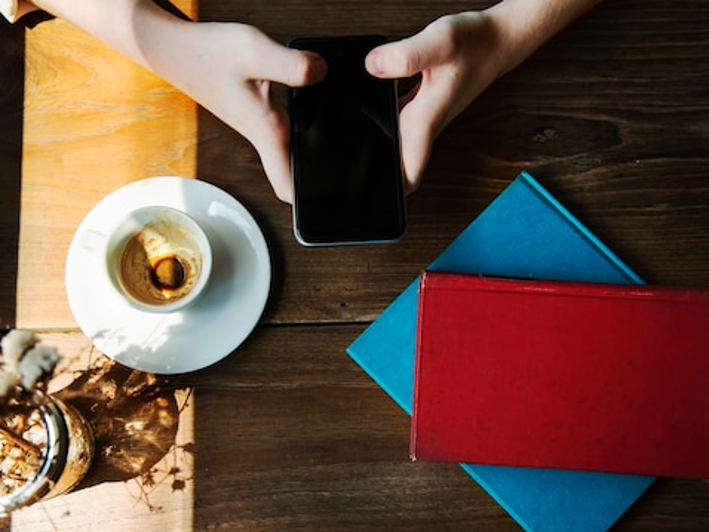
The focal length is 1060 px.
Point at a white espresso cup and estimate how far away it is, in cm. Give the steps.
Pixel: (157, 258)
Endpoints: (86, 231), (206, 280)
Size in the image = √((206 − 86)² + (280 − 231)²) = 130 px
Physical size ≈ 8.7 cm
Distance = focal length × physical size ÷ size in the image = 1060 × 8.7 ÷ 130 = 70.9 cm
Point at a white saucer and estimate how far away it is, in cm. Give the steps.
Pixel: (193, 320)
Endpoints: (79, 325), (264, 239)
Size in the image = √((264 − 79)² + (325 − 239)²) = 204 px
Physical size ≈ 14.0 cm
Distance = focal length × physical size ÷ size in the image = 1060 × 14.0 ÷ 204 = 72.7 cm
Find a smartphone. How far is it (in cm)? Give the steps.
Pixel: (346, 150)
Endpoints: (340, 37), (350, 243)
Size in the image = √((350 − 340)² + (243 − 37)²) = 206 px
Physical size ≈ 13.6 cm
Distance = focal length × physical size ÷ size in the image = 1060 × 13.6 ÷ 206 = 70.0 cm
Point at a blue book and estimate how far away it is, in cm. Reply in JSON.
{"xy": [528, 255], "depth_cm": 73.1}
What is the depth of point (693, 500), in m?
0.72
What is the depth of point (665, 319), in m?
0.68
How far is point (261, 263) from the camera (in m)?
0.72
